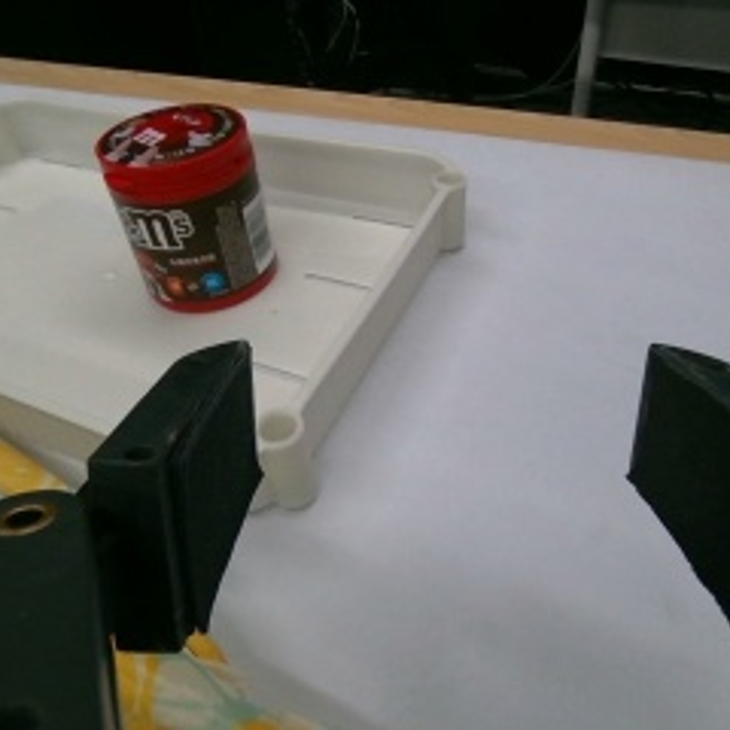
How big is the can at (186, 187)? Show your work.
True size ≈ 8.8 cm
Edge pixels: (161, 110), (226, 306)
Apparent size = sqrt((226 - 161)^2 + (306 - 110)^2) = 206 px
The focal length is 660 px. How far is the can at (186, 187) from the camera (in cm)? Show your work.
Distance = focal length * true size / apparent size = 660 * 8.8 / 206 = 28.2 cm
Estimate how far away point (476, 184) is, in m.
0.372
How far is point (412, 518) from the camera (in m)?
0.225
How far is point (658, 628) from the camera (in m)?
0.193
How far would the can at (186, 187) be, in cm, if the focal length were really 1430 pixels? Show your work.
Distance = focal length * true size / apparent size = 1430 * 8.8 / 206 = 61.1 cm
